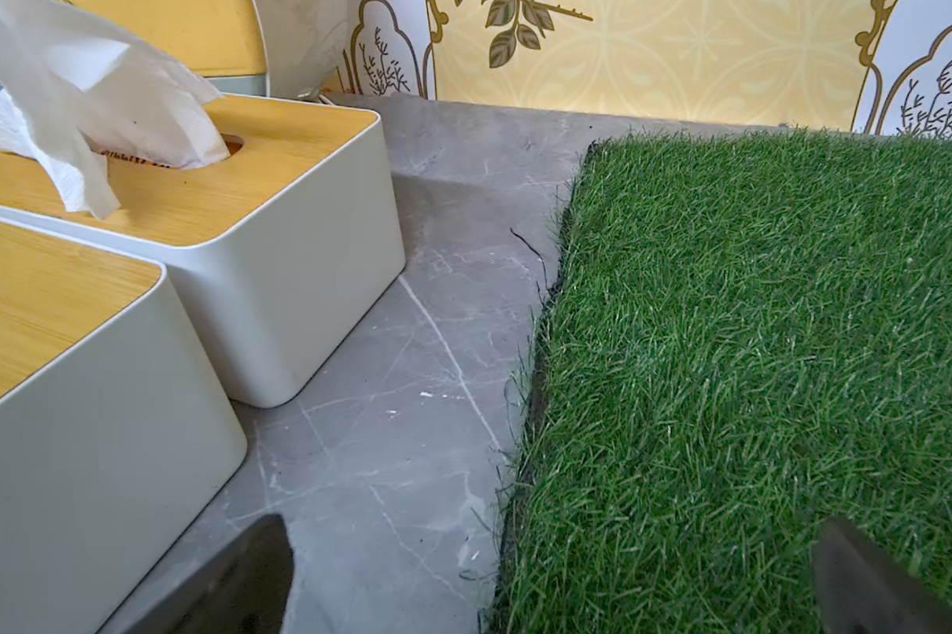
Robot, how far forward along the approach axis is the white tissue paper at (94, 94) from your fingertips?
About 15.2 cm.
Robot, how far forward along the approach axis is the wooden lid at (9, 291) from your fingertips?
About 9.7 cm.
Estimate the sideways and vertical offset of the white tissue paper at (94, 94) from the gripper's line of sight.
Left by 18.4 cm, up by 4.1 cm.
What left-right shift would put the TCP in line with the wooden lid at (9, 291)?
Left by 19.2 cm.
